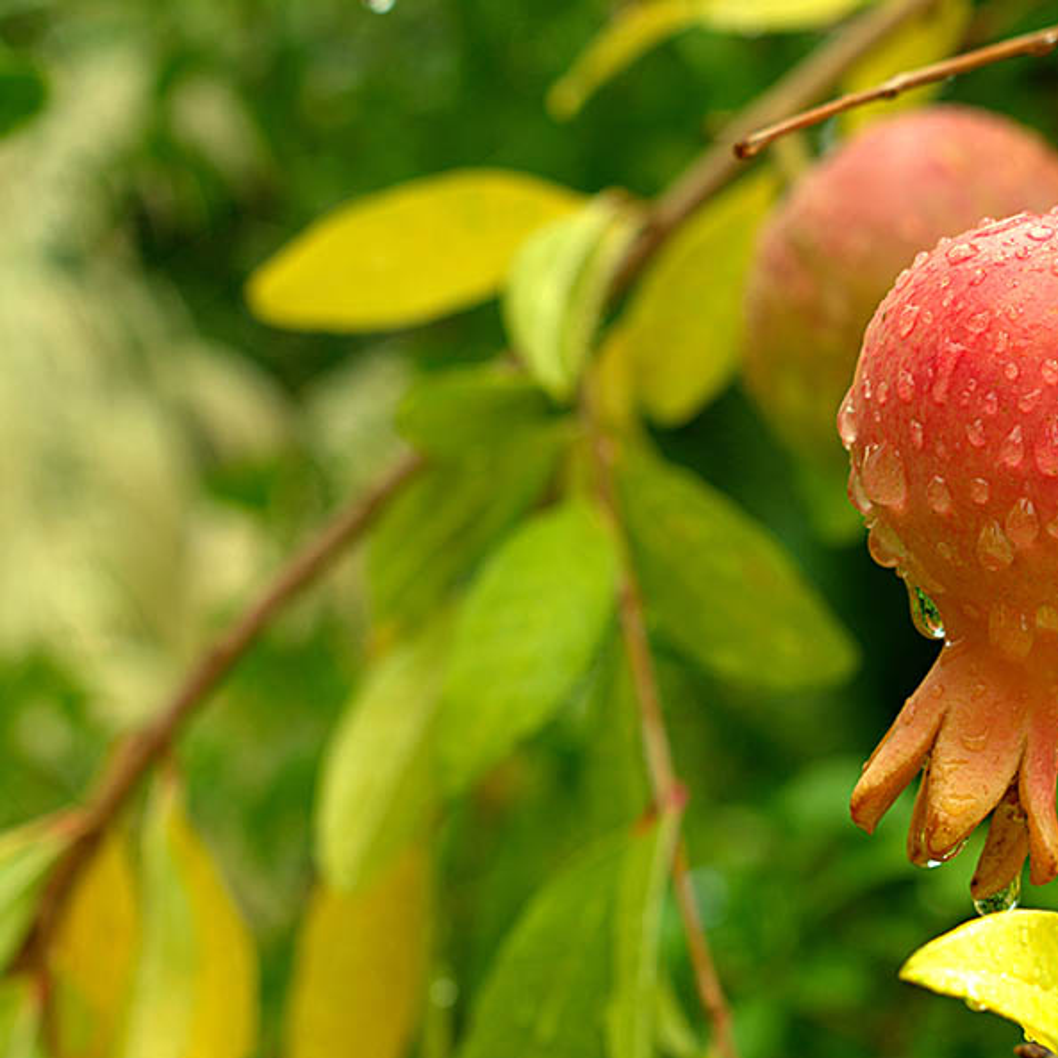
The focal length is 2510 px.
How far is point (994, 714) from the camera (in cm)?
28.4
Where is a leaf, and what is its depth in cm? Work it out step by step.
Pixel: (405, 254)
Endpoints: (252, 307), (573, 193)
Span in the image = sqrt((573 - 252)^2 + (307 - 193)^2) = 341 px
Real span ≈ 6.1 cm
Depth = focal length * real span / span in the image = 2510 * 6.1 / 341 = 44.9 cm
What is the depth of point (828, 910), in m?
0.50
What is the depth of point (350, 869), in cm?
39.9
